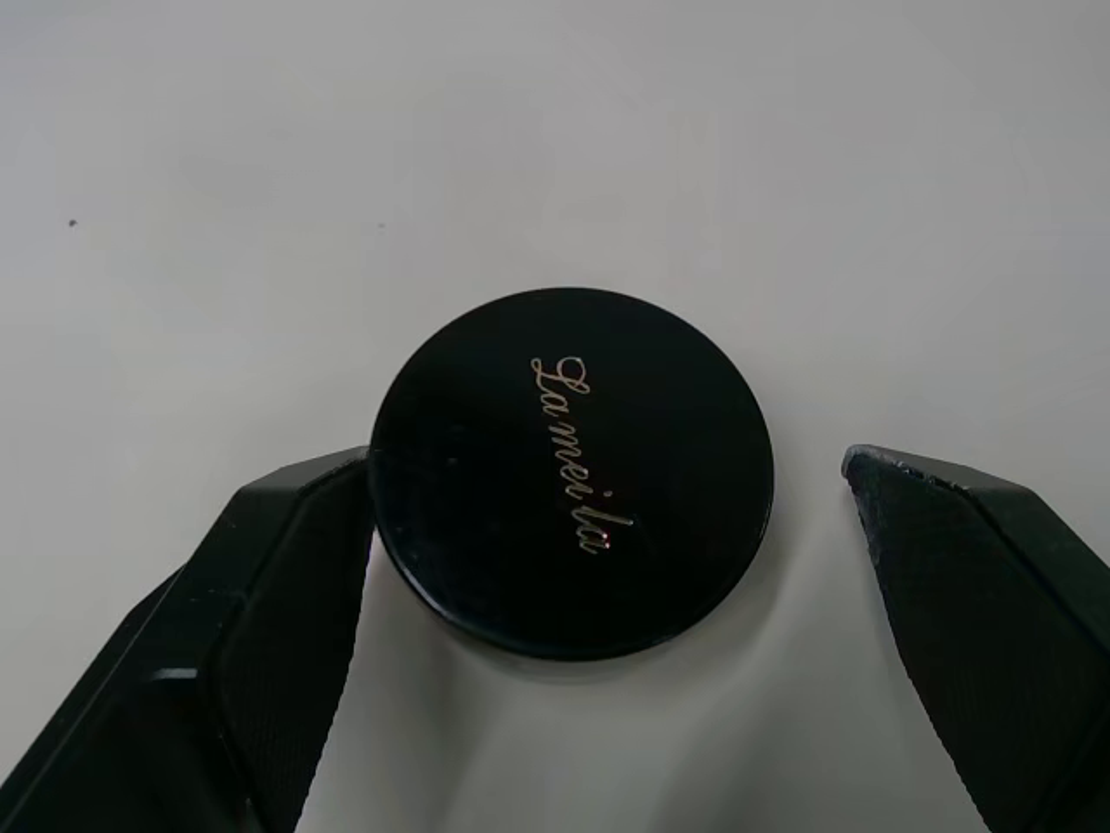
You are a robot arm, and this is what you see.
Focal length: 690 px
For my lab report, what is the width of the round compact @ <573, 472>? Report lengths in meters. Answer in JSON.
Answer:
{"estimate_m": 0.049}
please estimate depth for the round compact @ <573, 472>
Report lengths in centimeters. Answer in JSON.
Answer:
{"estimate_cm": 8.3}
